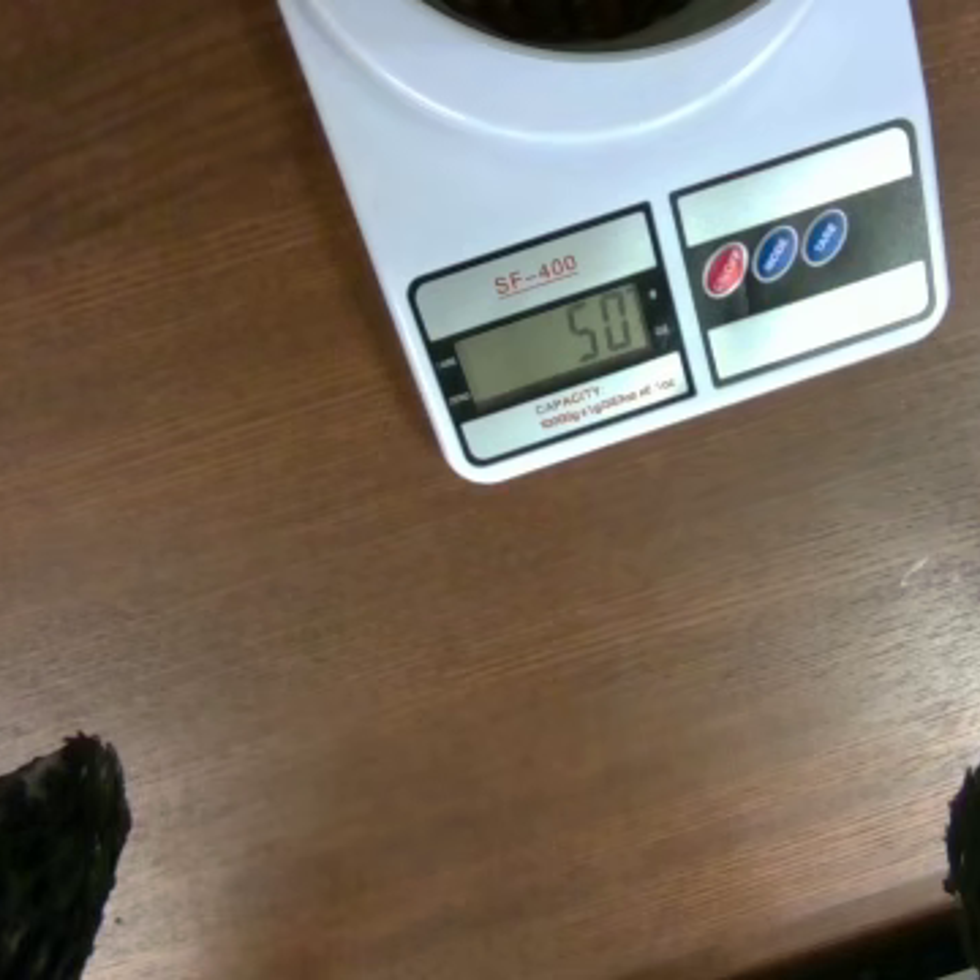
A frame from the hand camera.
Q1. Depth estimate for the white scale at (646, 208), please.
A1. ~234 millimeters.

Q2. lateral offset of the display at (581, 336) from the gripper fingers?
A2. Right: 8 millimeters.

Q3. what's the in-plane offset to the white scale at (646, 208) from the tool tip's line
A3. Right: 25 millimeters, then up: 37 millimeters.

Q4. How far off is the display at (581, 336) from whoever took this picture?
A4. ~244 millimeters.

